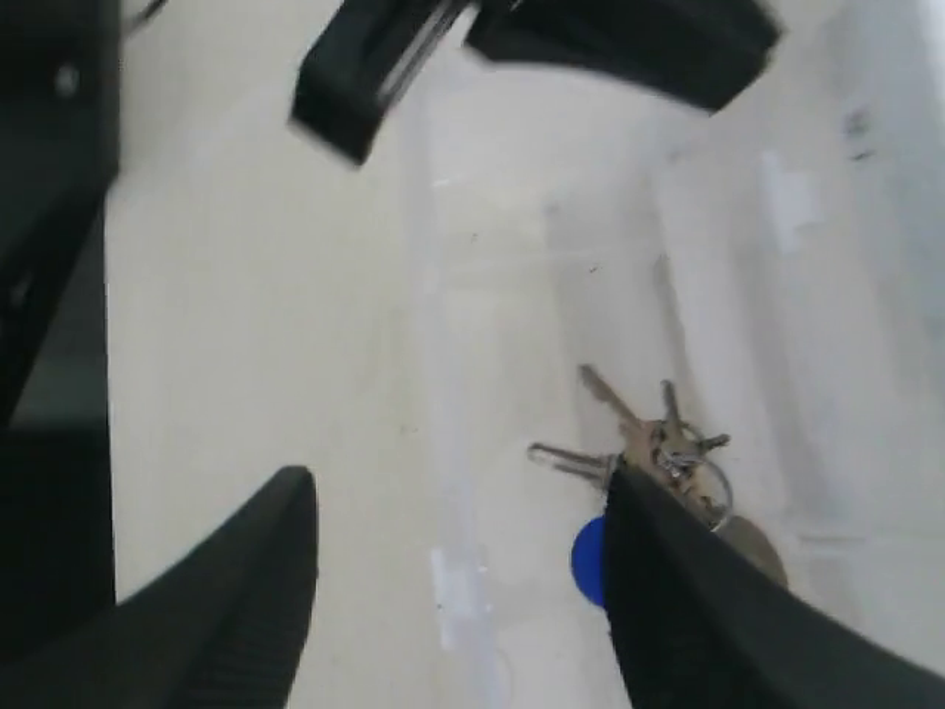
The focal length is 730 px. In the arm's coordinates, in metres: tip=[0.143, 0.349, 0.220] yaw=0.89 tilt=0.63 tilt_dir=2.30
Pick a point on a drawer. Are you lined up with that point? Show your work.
Drawer: pixel (443, 370)
Spot straight below the gripper: (400, 517)
Error right in the picture: about 0.018 m
Error up in the picture: about 0.070 m
Picture right, in the arm's axes = (cos(yaw), sin(yaw)) = (cos(0.89), sin(0.89)) = (0.629, 0.777)
Picture up, in the arm's axes = (-sin(yaw), cos(yaw)) = (-0.777, 0.629)
Move = error right * picture right + error up * picture up = 0.018 * (0.629, 0.777) + 0.070 * (-0.777, 0.629) = (-0.043, 0.058) m
Target = tip + move = (0.143, 0.349) + (-0.043, 0.058) = (0.100, 0.407) m
Length of the move = sqrt((-0.043)^2 + 0.058^2) = 0.072 m
Lined up (within 0.02 m)? 0.072 >= 0.02, so no
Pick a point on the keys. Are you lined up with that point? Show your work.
Keys: pixel (659, 439)
Spot straight below the gripper: (400, 517)
Error right in the picture: about 0.125 m
Error up in the picture: about 0.039 m
Picture right, in the arm's axes = (cos(yaw), sin(yaw)) = (cos(0.89), sin(0.89)) = (0.629, 0.777)
Picture up, in the arm's axes = (-sin(yaw), cos(yaw)) = (-0.777, 0.629)
Move = error right * picture right + error up * picture up = 0.125 * (0.629, 0.777) + 0.039 * (-0.777, 0.629) = (0.048, 0.122) m
Target = tip + move = (0.143, 0.349) + (0.048, 0.122) = (0.191, 0.471) m
Length of the move = sqrt(0.048^2 + 0.122^2) = 0.131 m
Lined up (within 0.02 m)? 0.131 >= 0.02, so no
